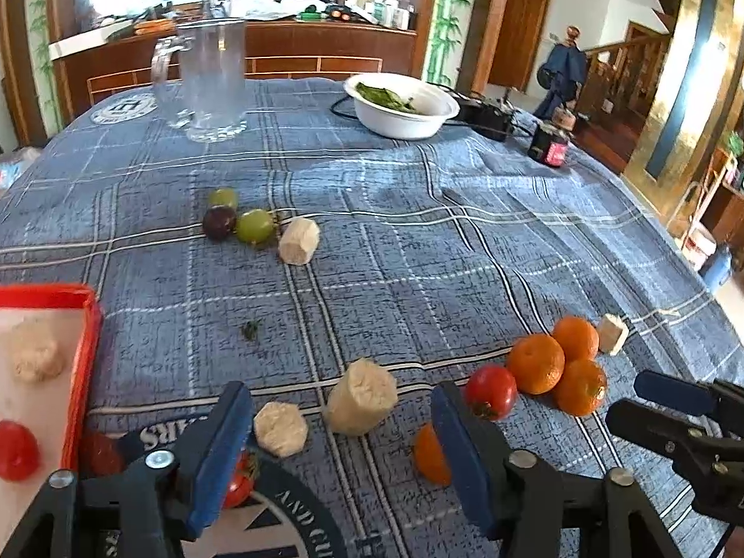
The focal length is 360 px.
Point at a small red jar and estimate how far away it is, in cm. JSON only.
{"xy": [550, 144], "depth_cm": 43.5}
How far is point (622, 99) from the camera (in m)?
2.264
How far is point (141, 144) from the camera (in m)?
0.373
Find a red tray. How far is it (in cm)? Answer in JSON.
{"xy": [86, 355], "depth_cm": 15.6}
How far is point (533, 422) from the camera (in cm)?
18.3
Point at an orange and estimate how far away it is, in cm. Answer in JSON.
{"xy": [429, 461], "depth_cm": 14.7}
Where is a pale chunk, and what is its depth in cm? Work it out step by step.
Position in the image: (298, 240)
Edges: (289, 264), (309, 219)
Apparent size = sqrt((309 - 289)^2 + (264 - 219)^2) = 49 px
True size ≈ 3.5 cm
Depth = focal length * true size / apparent size = 360 * 3.5 / 49 = 25.7 cm
